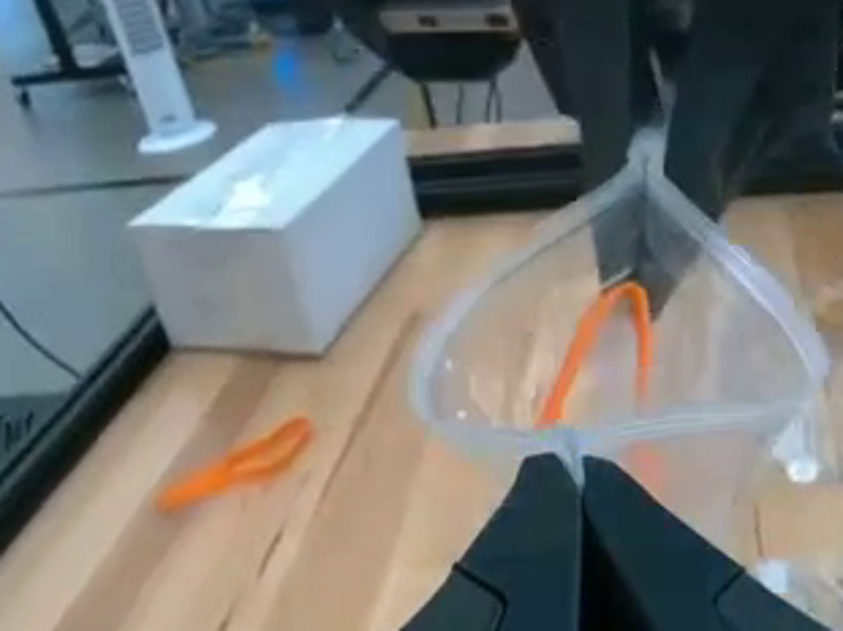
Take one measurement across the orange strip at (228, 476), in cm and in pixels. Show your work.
True span ≈ 7.3 cm
Opposite edges: (166, 510), (310, 432)
Span in pixels = √((310 − 166)² + (510 − 432)²) = 164 px
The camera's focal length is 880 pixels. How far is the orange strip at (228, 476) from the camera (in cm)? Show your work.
Depth = focal length × true span ÷ span in pixels = 880 × 7.3 ÷ 164 = 39.2 cm
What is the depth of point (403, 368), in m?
0.465
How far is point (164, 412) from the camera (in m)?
0.465
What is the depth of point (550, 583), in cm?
7.2
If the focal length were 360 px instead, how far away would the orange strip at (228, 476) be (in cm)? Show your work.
Depth = focal length × true span ÷ span in pixels = 360 × 7.3 ÷ 164 = 16.0 cm
